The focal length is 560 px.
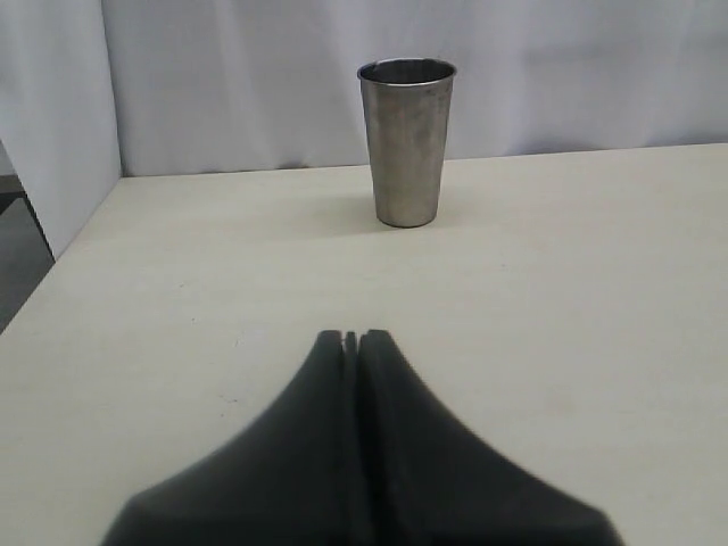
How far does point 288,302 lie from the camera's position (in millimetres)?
454

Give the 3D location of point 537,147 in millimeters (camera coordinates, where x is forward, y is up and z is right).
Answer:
(696, 124, 218)

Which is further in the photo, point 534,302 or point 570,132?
point 570,132

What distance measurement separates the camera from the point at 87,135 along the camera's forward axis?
1.922ft

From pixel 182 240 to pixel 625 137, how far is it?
1.757ft

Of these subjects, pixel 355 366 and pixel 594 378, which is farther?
pixel 594 378

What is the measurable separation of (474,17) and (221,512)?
641 mm

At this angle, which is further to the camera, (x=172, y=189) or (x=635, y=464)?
(x=172, y=189)

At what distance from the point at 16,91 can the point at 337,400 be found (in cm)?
49.6

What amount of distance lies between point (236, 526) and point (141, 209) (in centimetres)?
60.9

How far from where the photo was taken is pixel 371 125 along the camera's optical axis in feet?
1.68

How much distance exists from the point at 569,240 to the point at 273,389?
30.5 cm

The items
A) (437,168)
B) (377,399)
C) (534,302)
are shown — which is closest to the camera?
(377,399)

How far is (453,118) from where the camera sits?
2.205 ft

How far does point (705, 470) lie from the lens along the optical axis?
30.7cm

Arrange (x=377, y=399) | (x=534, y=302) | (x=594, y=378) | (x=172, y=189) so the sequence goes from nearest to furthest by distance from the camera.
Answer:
1. (x=377, y=399)
2. (x=594, y=378)
3. (x=534, y=302)
4. (x=172, y=189)

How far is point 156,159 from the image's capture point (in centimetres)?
68.1

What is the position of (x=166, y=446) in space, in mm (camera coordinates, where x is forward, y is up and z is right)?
(337, -119, -117)

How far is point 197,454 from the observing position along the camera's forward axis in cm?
33.2

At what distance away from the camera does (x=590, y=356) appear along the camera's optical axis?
386mm

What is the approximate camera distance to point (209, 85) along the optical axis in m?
0.64

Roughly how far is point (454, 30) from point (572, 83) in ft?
0.51

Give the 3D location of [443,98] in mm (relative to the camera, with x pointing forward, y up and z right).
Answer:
(490, 131, 71)
